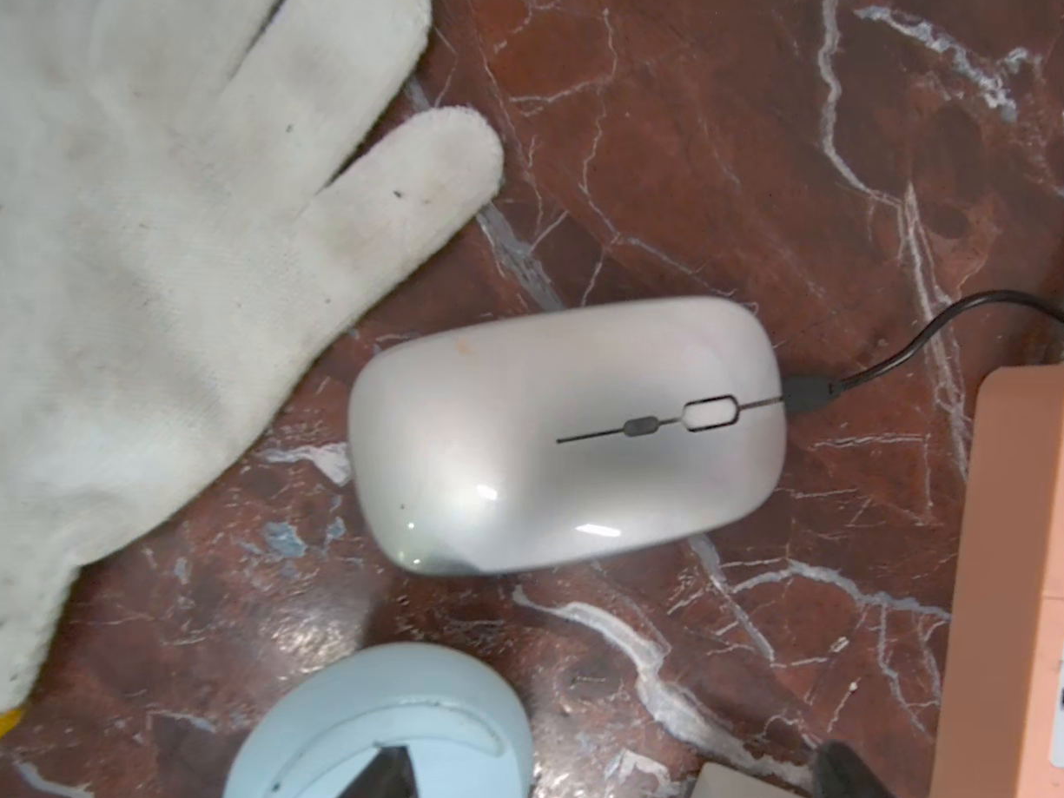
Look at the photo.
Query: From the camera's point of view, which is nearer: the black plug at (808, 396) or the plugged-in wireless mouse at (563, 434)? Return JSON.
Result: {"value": "plugged-in wireless mouse"}
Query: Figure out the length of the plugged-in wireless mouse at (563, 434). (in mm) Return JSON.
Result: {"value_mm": 106}
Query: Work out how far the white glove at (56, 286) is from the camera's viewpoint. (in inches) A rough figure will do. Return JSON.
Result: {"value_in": 5}
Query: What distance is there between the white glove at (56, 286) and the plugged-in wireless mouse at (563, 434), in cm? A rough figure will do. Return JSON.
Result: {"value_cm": 12}
